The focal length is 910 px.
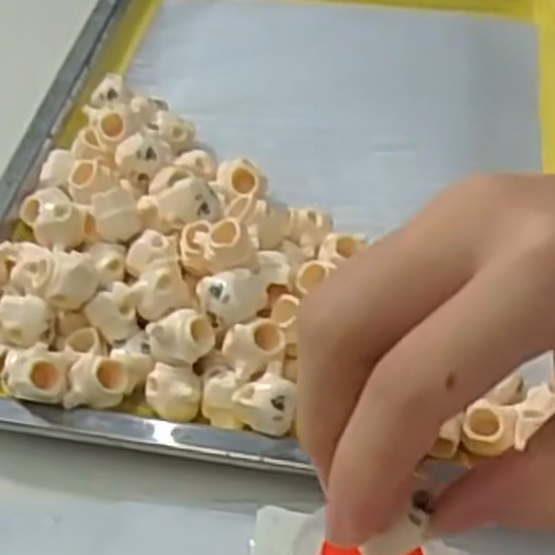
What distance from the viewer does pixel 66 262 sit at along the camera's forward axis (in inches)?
13.19

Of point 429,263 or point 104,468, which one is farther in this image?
point 104,468

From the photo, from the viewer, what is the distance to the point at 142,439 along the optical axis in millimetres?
309

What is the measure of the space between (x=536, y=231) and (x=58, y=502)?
7.96 inches

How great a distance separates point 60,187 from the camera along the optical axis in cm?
40.0

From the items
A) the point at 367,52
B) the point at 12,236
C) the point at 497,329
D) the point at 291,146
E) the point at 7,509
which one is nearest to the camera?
the point at 497,329

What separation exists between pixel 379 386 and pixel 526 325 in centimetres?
3.1

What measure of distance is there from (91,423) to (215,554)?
6.3 centimetres

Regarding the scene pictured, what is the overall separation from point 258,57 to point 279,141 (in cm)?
7.1

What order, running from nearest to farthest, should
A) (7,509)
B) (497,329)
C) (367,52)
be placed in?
1. (497,329)
2. (7,509)
3. (367,52)

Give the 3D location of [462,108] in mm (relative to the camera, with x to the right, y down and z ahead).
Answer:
(91, -83, 465)

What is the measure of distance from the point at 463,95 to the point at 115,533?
0.288 metres

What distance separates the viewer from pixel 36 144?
1.400 ft

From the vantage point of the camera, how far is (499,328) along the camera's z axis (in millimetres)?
177

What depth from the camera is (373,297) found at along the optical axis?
0.190 metres

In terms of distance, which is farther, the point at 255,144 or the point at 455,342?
the point at 255,144

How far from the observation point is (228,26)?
20.59 inches

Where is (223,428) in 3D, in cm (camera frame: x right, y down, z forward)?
(-1.9, 5.4, 32.2)

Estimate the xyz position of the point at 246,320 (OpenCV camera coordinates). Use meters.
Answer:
(-0.011, 0.015, 0.319)

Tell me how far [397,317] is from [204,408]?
150 millimetres

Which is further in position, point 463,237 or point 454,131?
point 454,131

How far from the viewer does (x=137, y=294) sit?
0.333 meters

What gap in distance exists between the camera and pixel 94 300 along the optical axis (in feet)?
1.103
